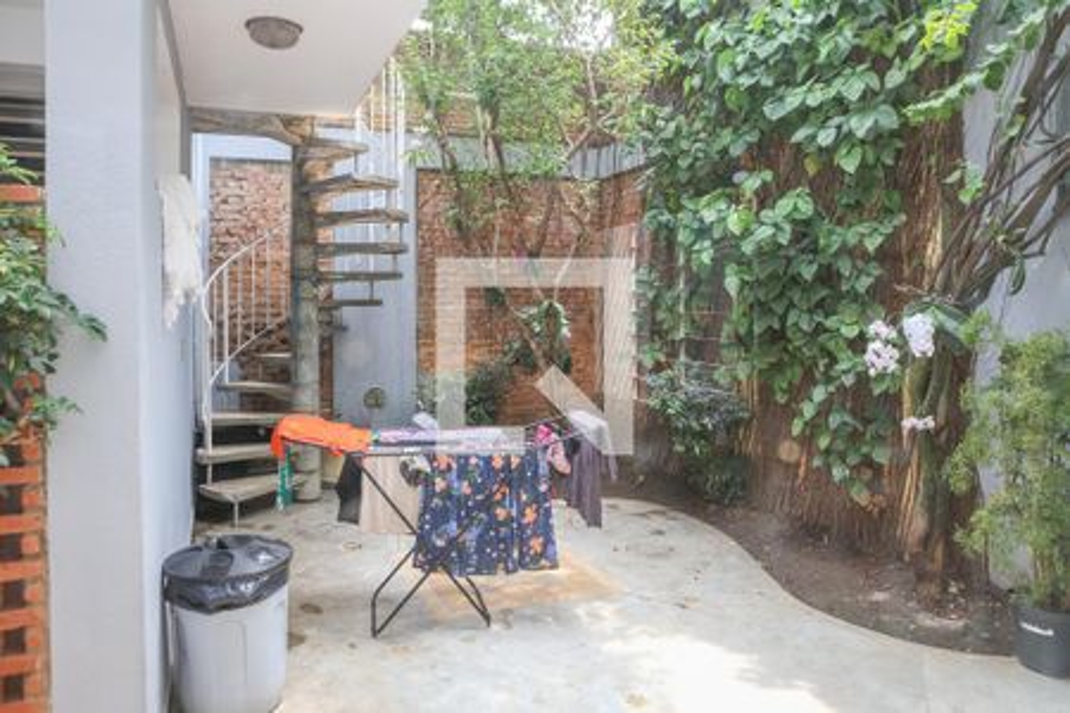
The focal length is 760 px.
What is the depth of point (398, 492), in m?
3.605
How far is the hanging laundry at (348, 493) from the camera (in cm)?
370.3
